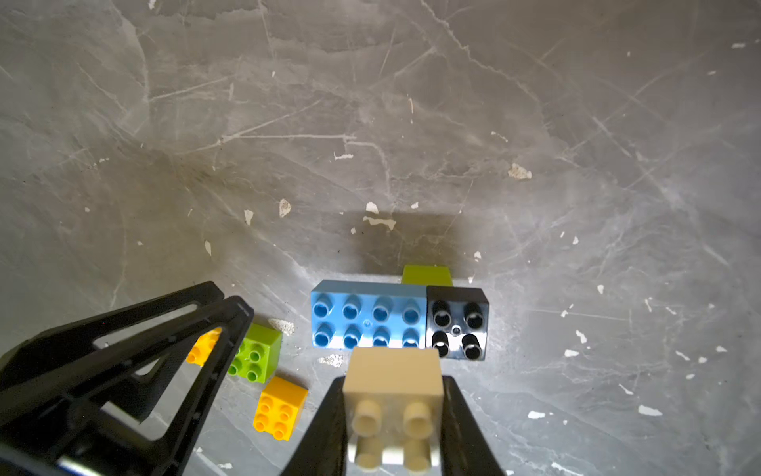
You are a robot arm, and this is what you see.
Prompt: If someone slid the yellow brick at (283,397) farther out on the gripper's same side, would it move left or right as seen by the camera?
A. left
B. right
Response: A.

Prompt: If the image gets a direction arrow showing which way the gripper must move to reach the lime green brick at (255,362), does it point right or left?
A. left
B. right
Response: A.

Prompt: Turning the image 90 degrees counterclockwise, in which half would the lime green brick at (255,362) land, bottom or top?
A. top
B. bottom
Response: B.

